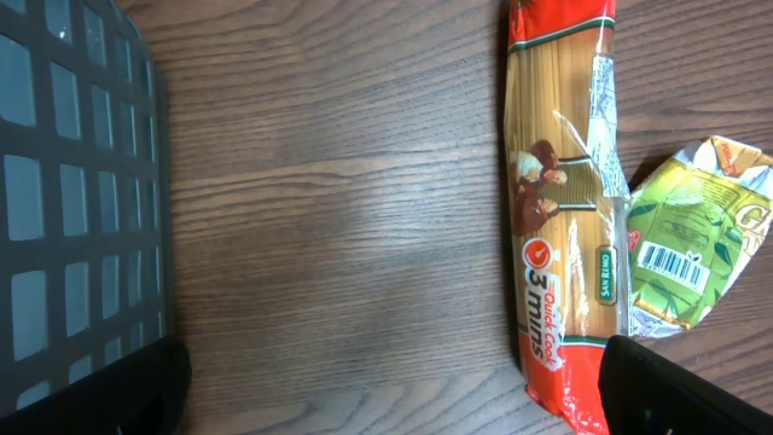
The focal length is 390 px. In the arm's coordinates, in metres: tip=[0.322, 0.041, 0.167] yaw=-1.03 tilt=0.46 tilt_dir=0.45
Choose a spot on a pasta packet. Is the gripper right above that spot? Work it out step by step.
Pasta packet: at (568, 183)
Spot straight below the gripper: (373, 269)
Gap right in the picture ≈ 0.110 m
Gap up in the picture ≈ 0.057 m
Picture right, in the arm's axes = (cos(yaw), sin(yaw)) = (cos(-1.03), sin(-1.03)) = (0.515, -0.857)
Picture up, in the arm's axes = (-sin(yaw), cos(yaw)) = (0.857, 0.515)
Move = gap right × picture right + gap up × picture up = 0.110 × (0.515, -0.857) + 0.057 × (0.857, 0.515) = (0.105, -0.065) m
New position = tip + move = (0.322, 0.041) + (0.105, -0.065) = (0.427, -0.024) m
Length of the move = √(0.105² + (-0.065)²) = 0.123 m
Lined up (within 0.02 m)? 0.123 ≥ 0.02, so no
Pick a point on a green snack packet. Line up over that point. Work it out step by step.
Green snack packet: at (698, 215)
Spot straight below the gripper: (373, 269)
Gap right in the picture ≈ 0.195 m
Gap up in the picture ≈ 0.039 m
Picture right, in the arm's axes = (cos(yaw), sin(yaw)) = (cos(-1.03), sin(-1.03)) = (0.515, -0.857)
Picture up, in the arm's axes = (-sin(yaw), cos(yaw)) = (0.857, 0.515)
Move = gap right × picture right + gap up × picture up = 0.195 × (0.515, -0.857) + 0.039 × (0.857, 0.515) = (0.134, -0.147) m
New position = tip + move = (0.322, 0.041) + (0.134, -0.147) = (0.456, -0.106) m
Length of the move = √(0.134² + (-0.147)²) = 0.199 m
Lined up before moving (within 0.02 m)? 0.199 ≥ 0.02, so no
